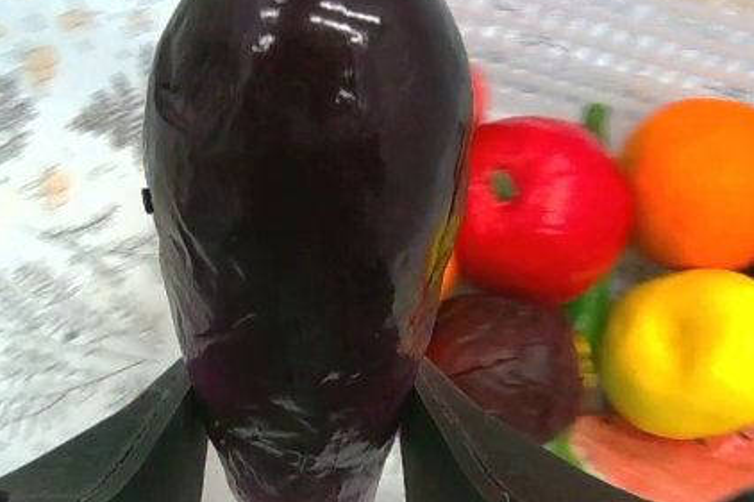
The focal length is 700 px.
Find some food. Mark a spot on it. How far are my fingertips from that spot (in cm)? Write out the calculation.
Where the fingertips would meet: at (304, 371), depth ≈ 14.9 cm
Food: at (701, 354), depth ≈ 26.6 cm
Ahead = object depth - fingertip depth = 26.6 - 14.9 = 11.7 cm
Right of the fingertips ≈ 15.0 cm
Down from the fingertips ≈ 0.9 cm
Distance = √(ahead² + right² + down²) = √(11.7² + 15.0² + 0.9²) = 19.0 cm
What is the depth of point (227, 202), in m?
0.08
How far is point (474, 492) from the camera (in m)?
0.08
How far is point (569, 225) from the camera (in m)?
0.26
